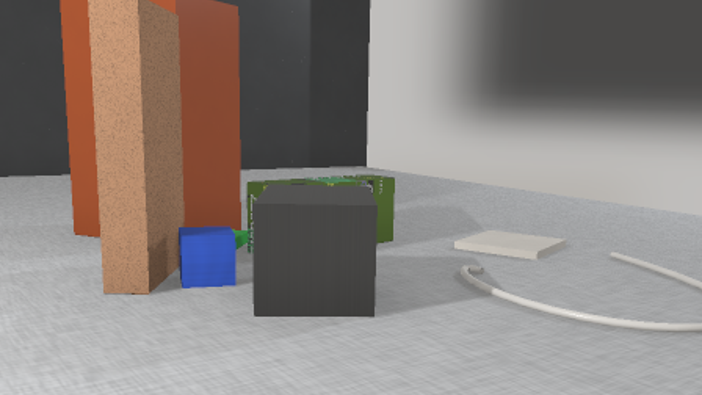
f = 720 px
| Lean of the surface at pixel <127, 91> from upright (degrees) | 0° |
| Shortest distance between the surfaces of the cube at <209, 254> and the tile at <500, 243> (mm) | 223 millimeters |
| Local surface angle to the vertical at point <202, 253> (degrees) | 0° |
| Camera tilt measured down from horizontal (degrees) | 7° |
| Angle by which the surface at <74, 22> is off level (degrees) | 90° |
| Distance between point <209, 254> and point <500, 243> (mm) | 282 millimeters |
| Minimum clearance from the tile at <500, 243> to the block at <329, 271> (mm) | 149 millimeters |
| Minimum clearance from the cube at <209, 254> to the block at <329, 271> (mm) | 20 millimeters |
